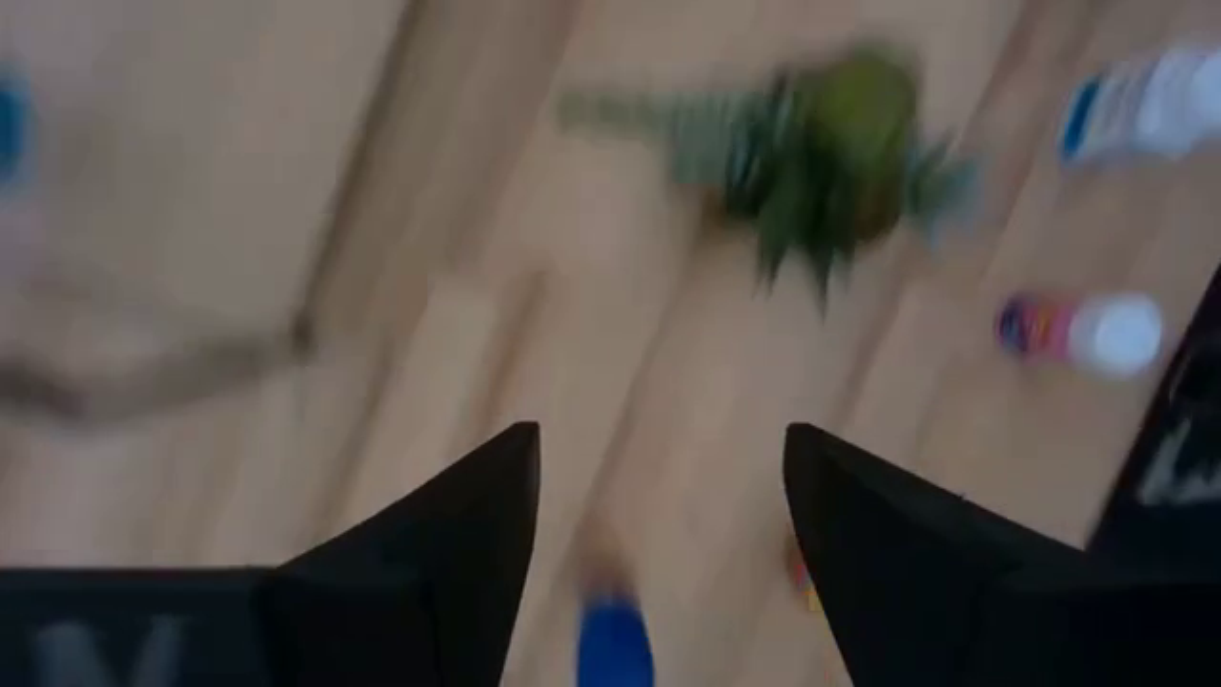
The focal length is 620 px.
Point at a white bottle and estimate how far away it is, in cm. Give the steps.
Pixel: (1147, 105)
Edge pixels: (1139, 60), (1142, 151)
Span in pixels = √((1142 - 1139)² + (151 - 60)²) = 91 px
True span ≈ 5.2 cm
Depth = focal length · true span / span in pixels = 620 · 5.2 / 91 = 35.4 cm
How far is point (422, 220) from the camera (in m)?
0.36
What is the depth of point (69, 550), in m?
0.37
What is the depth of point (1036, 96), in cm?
38.4
